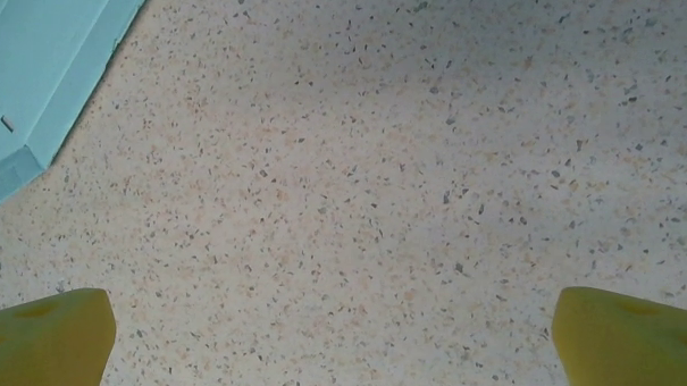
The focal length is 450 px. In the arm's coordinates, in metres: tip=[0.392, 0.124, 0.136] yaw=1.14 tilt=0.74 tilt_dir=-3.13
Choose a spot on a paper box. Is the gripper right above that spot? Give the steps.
Paper box: at (51, 16)
Going straight down, the gripper lands at: (428, 266)
Error right in the picture ~ -0.268 m
Error up in the picture ~ 0.177 m
Picture right, in the arm's axes = (cos(yaw), sin(yaw)) = (cos(1.14), sin(1.14)) = (0.418, 0.909)
Picture up, in the arm's axes = (-sin(yaw), cos(yaw)) = (-0.909, 0.418)
Move = error right * picture right + error up * picture up = -0.268 * (0.418, 0.909) + 0.177 * (-0.909, 0.418) = (-0.273, -0.170) m
Goal = tip + move = (0.392, 0.124) + (-0.273, -0.170) = (0.119, -0.046) m
Length of the move = sqrt((-0.273)**2 + (-0.170)**2) = 0.322 m
Lined up (within 0.02 m)? 0.322 >= 0.02, so no
